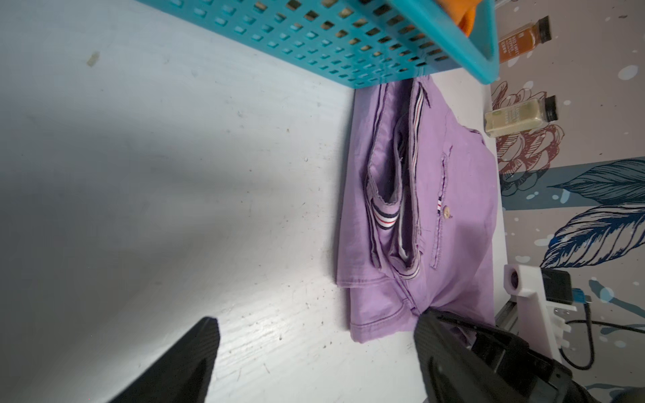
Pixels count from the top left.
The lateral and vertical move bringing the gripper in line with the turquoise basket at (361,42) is 2.4 centimetres right and 10.4 centimetres up.
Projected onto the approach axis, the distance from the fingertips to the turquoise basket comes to 9.4 centimetres.
